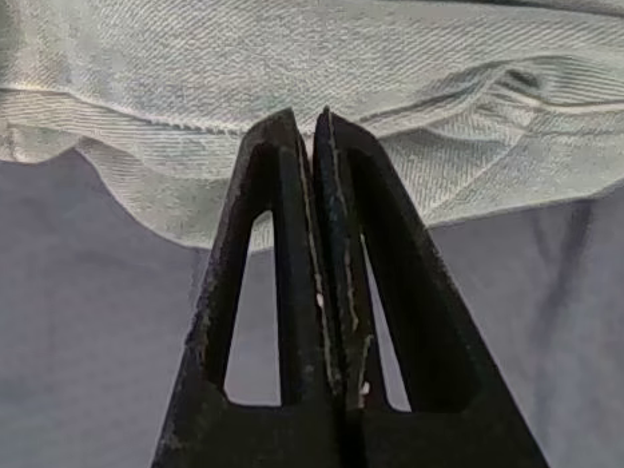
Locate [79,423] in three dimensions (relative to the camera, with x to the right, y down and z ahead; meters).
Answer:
(-0.101, 0.081, 0.372)

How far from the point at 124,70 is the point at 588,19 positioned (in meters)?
0.13

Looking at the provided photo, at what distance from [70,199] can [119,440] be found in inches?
4.19

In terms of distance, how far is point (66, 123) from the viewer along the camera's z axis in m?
0.28

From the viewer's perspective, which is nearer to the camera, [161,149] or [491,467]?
[491,467]

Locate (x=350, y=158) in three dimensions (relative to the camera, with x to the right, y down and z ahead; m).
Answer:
(0.005, -0.010, 0.119)

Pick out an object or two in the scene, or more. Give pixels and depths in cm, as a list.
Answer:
- denim hem [171,173]: 26.1 cm

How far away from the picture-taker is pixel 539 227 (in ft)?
1.00

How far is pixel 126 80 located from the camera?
24.9 centimetres

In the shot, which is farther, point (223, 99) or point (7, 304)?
point (7, 304)

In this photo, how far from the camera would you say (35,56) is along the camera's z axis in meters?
0.28

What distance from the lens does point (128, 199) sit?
0.955ft

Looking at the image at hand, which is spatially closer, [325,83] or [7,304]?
[325,83]

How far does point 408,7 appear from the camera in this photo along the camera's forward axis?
0.23 metres

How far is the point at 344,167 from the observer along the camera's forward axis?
0.382 feet

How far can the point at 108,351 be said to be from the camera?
0.36m

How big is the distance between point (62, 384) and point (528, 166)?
8.70 inches
